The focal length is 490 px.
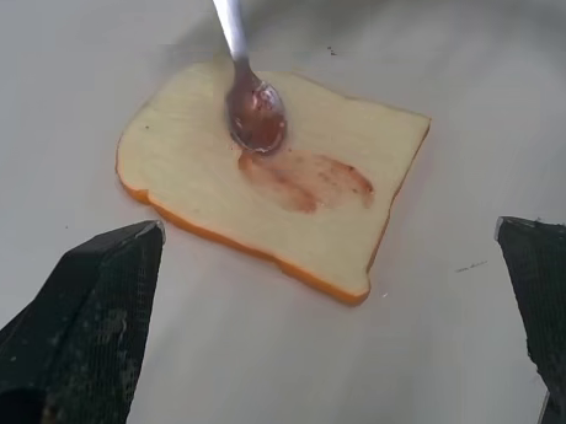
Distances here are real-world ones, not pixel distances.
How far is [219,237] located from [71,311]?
142mm

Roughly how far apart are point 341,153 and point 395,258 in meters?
0.06

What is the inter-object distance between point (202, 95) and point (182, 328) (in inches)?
4.88

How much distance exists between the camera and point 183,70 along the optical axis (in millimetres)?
265

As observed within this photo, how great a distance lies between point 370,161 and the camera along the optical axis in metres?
0.23

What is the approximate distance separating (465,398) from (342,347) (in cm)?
4.7

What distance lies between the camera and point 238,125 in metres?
0.23

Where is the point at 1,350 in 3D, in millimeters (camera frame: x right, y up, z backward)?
(-35, -18, -62)

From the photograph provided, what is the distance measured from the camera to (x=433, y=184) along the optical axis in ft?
0.76

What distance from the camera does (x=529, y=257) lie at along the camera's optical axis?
9.0cm

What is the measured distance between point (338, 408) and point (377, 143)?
0.407 ft

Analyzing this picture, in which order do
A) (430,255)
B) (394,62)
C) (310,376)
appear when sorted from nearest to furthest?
1. (310,376)
2. (430,255)
3. (394,62)

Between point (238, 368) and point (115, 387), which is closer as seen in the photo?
point (115, 387)

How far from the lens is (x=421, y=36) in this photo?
30.4cm

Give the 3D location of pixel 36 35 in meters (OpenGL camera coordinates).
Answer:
(-0.152, 0.110, -0.296)

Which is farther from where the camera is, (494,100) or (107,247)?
(494,100)

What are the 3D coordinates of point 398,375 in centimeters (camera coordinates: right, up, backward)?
(4.2, -6.0, -17.9)

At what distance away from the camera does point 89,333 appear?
0.221 ft

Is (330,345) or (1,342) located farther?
(330,345)

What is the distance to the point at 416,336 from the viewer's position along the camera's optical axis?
188 mm

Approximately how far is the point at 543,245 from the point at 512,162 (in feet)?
0.57

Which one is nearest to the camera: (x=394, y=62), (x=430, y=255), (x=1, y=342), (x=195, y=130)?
(x=1, y=342)

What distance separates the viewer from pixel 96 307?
0.228 ft
